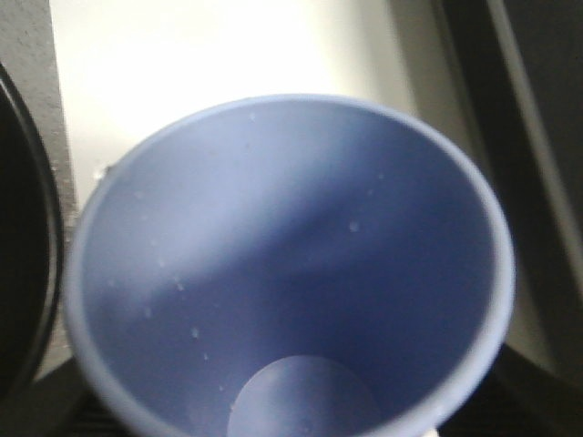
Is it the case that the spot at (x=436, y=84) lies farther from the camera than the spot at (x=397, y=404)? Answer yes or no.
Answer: Yes
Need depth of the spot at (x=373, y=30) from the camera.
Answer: It's about 31.8cm away.
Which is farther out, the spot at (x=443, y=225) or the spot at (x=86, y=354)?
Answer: The spot at (x=443, y=225) is more distant.
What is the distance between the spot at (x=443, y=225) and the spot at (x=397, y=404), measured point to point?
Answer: About 4.3cm.
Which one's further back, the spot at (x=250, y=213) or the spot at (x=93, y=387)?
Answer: The spot at (x=250, y=213) is the more distant one.
